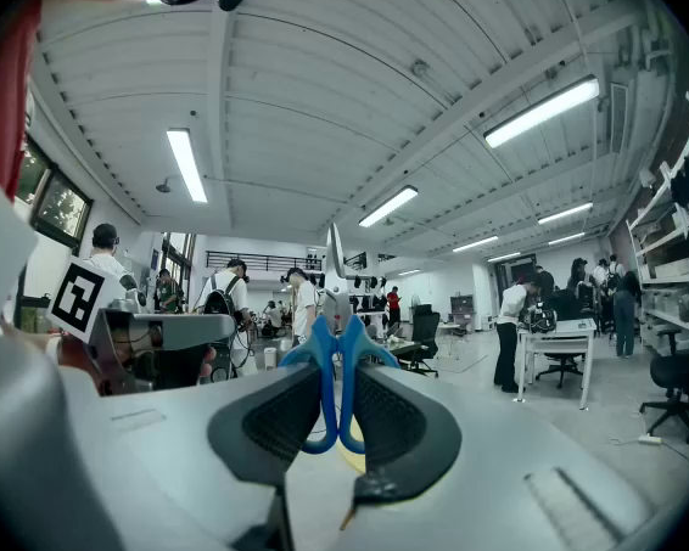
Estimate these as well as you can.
For this image, determine the depth of the spot at (416,320).
[A] 16.6 feet
[B] 8.8 feet
=> [B] 8.8 feet
For this image, determine the depth of the spot at (365,239).
[A] 7.5 feet
[B] 29.5 feet
[C] 14.9 feet
=> [C] 14.9 feet
For this image, determine the depth of the spot at (430,152).
[A] 12.1 feet
[B] 5.8 feet
[C] 25.3 feet
=> [B] 5.8 feet
